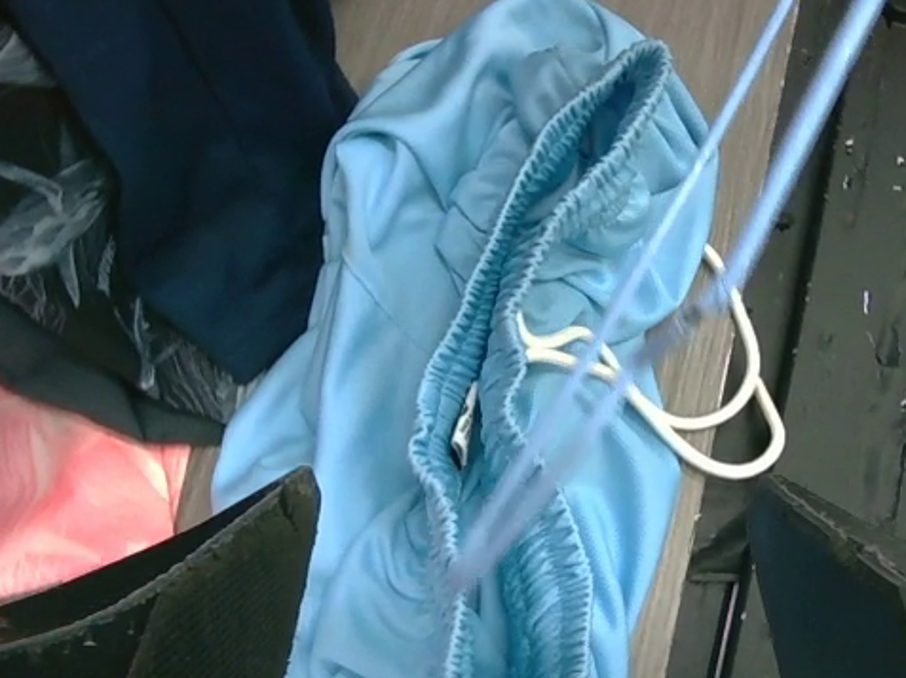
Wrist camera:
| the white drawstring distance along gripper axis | 5.0 inches |
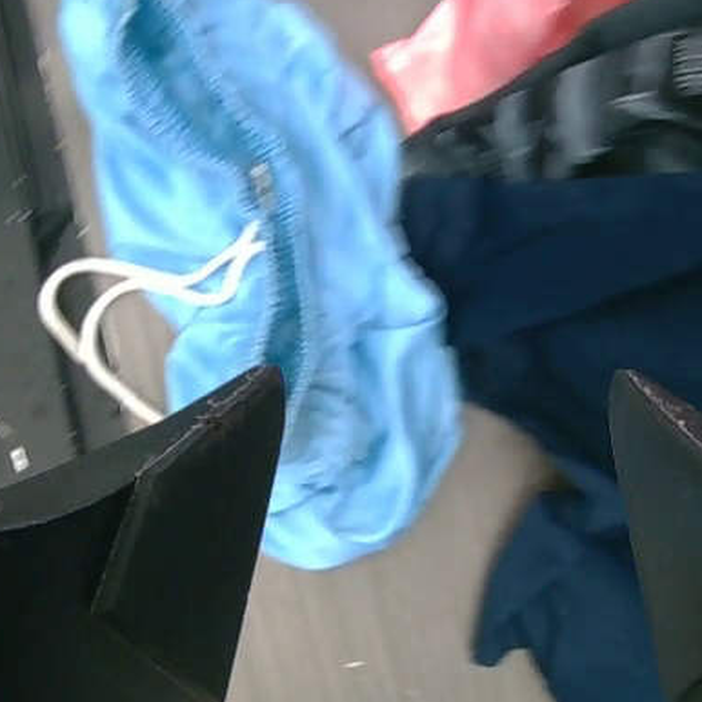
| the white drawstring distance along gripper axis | 6.9 inches |
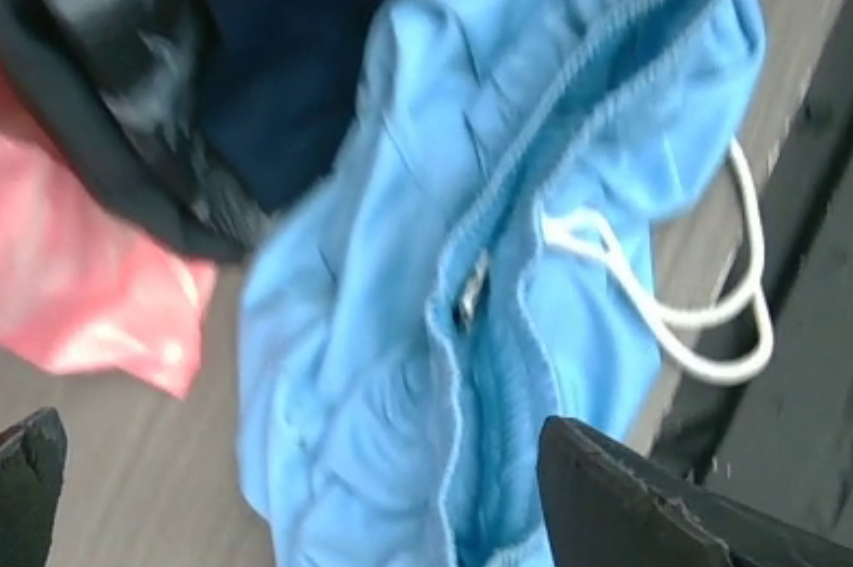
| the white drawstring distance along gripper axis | 7.6 inches |
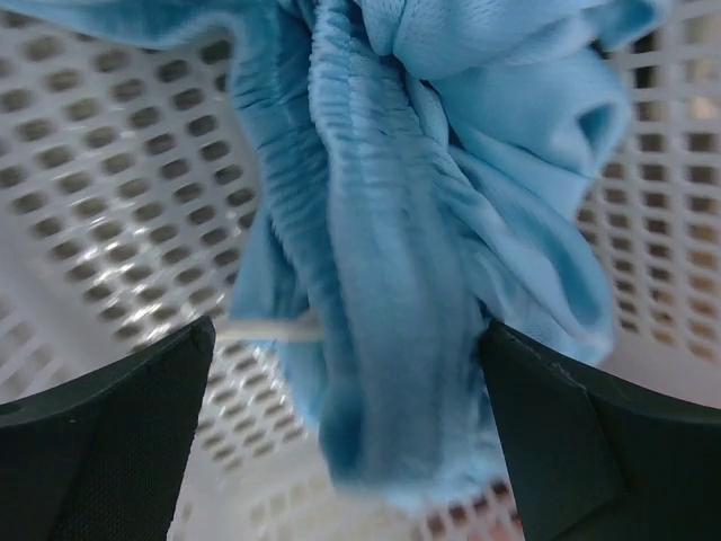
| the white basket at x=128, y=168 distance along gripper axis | 1.8 inches |
